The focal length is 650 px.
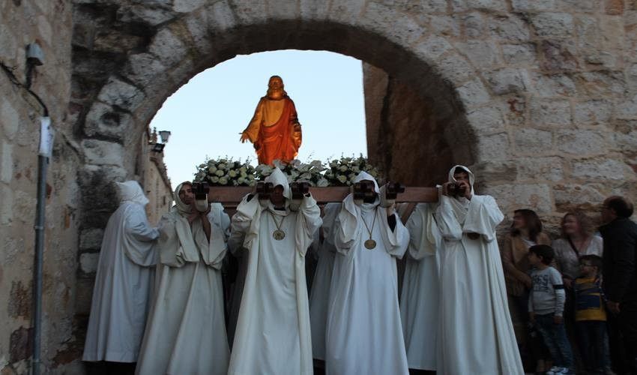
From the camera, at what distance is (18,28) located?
460 cm

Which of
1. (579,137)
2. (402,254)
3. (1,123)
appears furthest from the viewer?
(579,137)

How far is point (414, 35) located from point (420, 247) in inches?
84.2

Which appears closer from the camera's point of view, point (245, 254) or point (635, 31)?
point (245, 254)

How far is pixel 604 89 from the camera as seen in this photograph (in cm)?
628

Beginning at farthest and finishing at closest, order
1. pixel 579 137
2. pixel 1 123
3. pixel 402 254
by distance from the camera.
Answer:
pixel 579 137 > pixel 402 254 > pixel 1 123

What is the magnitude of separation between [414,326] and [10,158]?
321 cm

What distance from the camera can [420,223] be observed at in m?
5.32

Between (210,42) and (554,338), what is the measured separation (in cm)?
394

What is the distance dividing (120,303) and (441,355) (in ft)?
8.38

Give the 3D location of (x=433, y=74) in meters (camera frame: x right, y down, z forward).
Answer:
(1.09, -1.07, 6.21)

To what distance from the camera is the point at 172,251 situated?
505 cm

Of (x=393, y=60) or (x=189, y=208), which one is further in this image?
(x=393, y=60)

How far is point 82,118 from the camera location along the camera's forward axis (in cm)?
582

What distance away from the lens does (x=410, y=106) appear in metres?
9.14

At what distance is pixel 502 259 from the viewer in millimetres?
5645

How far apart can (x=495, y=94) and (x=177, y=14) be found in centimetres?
305

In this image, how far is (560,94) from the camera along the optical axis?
245 inches

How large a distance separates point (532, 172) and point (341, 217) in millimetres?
2078

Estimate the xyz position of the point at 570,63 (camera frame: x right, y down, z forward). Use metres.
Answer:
(2.43, -1.20, 6.30)

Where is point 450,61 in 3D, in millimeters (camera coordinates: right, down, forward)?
(1243, -1193, 6180)

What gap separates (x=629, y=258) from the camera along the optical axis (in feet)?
16.1

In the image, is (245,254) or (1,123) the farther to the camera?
(245,254)
